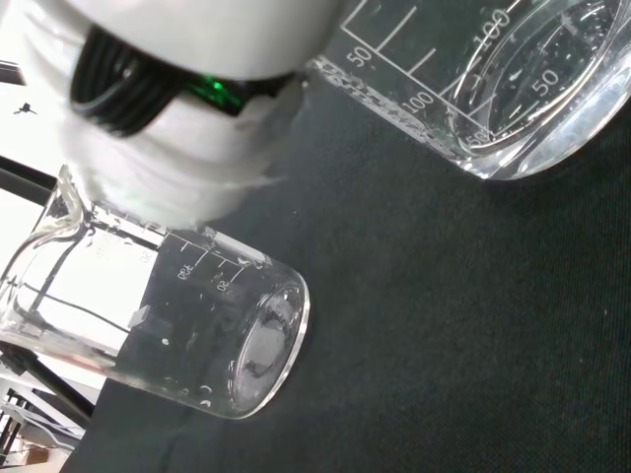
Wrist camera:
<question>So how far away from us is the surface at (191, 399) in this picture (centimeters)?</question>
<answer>about 21.1 centimetres</answer>
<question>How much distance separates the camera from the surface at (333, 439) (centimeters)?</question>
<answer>about 17.1 centimetres</answer>
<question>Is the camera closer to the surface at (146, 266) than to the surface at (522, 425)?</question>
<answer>no</answer>
